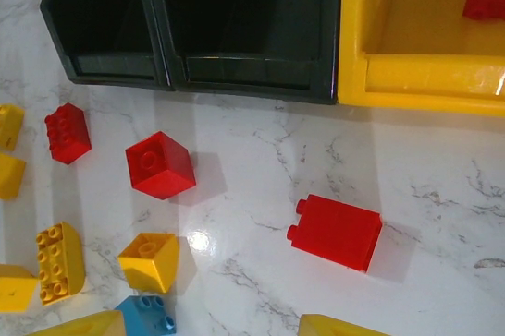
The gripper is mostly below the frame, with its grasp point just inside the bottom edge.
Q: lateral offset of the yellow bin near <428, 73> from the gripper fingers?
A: right: 10.8 cm
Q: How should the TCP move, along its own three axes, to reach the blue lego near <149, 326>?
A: left: 4.1 cm; down: 10.6 cm; forward: 10.7 cm
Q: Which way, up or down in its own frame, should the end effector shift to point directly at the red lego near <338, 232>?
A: down
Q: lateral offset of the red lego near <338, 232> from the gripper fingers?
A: right: 6.6 cm
